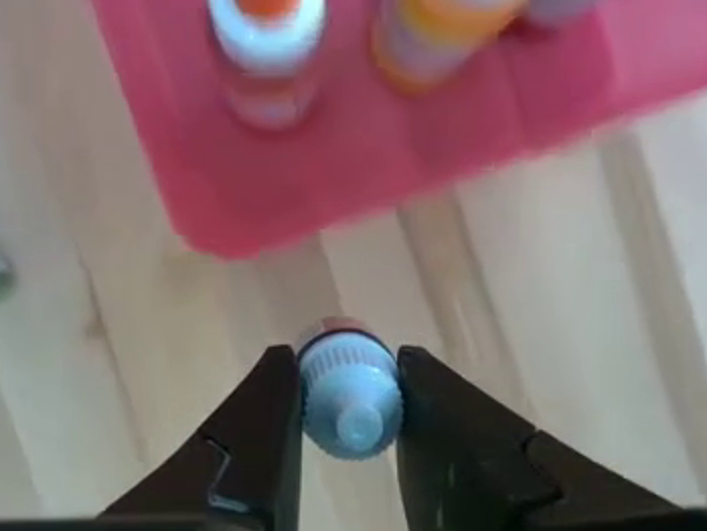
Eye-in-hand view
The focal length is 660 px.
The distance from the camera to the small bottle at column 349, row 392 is 9.5cm.
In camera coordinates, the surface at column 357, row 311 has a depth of 25.5cm.
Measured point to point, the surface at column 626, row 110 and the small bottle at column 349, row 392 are 21.7cm apart.
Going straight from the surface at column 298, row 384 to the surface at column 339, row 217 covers 16.6cm.
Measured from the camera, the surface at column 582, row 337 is 26.7cm away.
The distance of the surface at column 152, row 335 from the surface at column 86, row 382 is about 3.1cm.
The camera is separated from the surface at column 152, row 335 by 24.4cm.
